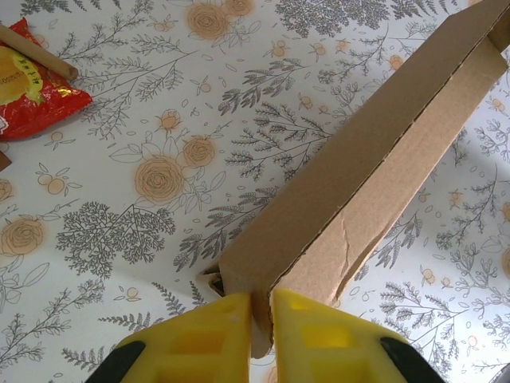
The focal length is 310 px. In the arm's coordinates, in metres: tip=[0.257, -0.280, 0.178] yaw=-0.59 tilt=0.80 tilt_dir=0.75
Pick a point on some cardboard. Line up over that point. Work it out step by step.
Cardboard: pixel (308, 242)
Where the gripper would land: (216, 300)
Error right in the picture ≈ 0.019 m
Error up in the picture ≈ 0.021 m
Picture right, in the arm's axes = (cos(yaw), sin(yaw)) = (cos(-0.59), sin(-0.59)) = (0.831, -0.556)
Picture up, in the arm's axes = (-sin(yaw), cos(yaw)) = (0.556, 0.831)
Move = error right × picture right + error up × picture up = 0.019 × (0.831, -0.556) + 0.021 × (0.556, 0.831) = (0.027, 0.007) m
New position = tip + move = (0.257, -0.280) + (0.027, 0.007) = (0.284, -0.273) m
Distance to move = √(0.027² + 0.007²) = 0.028 m
Lined up before the move (within 0.02 m)? 0.028 ≥ 0.02, so no
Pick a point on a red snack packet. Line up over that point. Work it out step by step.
Red snack packet: pixel (37, 97)
Where the gripper would land: (216, 300)
Error right in the picture ≈ -0.143 m
Error up in the picture ≈ 0.146 m
Picture right, in the arm's axes = (cos(yaw), sin(yaw)) = (cos(-0.59), sin(-0.59)) = (0.831, -0.556)
Picture up, in the arm's axes = (-sin(yaw), cos(yaw)) = (0.556, 0.831)
Move = error right × picture right + error up × picture up = -0.143 × (0.831, -0.556) + 0.146 × (0.556, 0.831) = (-0.038, 0.201) m
New position = tip + move = (0.257, -0.280) + (-0.038, 0.201) = (0.219, -0.079) m
Distance to move = √((-0.038)² + 0.201²) = 0.205 m
Lined up before the move (within 0.02 m)? 0.205 ≥ 0.02, so no
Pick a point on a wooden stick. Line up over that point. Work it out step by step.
Wooden stick: pixel (60, 64)
Where the gripper would land: (216, 300)
Error right in the picture ≈ -0.132 m
Error up in the picture ≈ 0.178 m
Picture right, in the arm's axes = (cos(yaw), sin(yaw)) = (cos(-0.59), sin(-0.59)) = (0.831, -0.556)
Picture up, in the arm's axes = (-sin(yaw), cos(yaw)) = (0.556, 0.831)
Move = error right × picture right + error up × picture up = -0.132 × (0.831, -0.556) + 0.178 × (0.556, 0.831) = (-0.011, 0.221) m
New position = tip + move = (0.257, -0.280) + (-0.011, 0.221) = (0.246, -0.059) m
Distance to move = √((-0.011)² + 0.221²) = 0.221 m
Lined up before the move (within 0.02 m)? 0.221 ≥ 0.02, so no
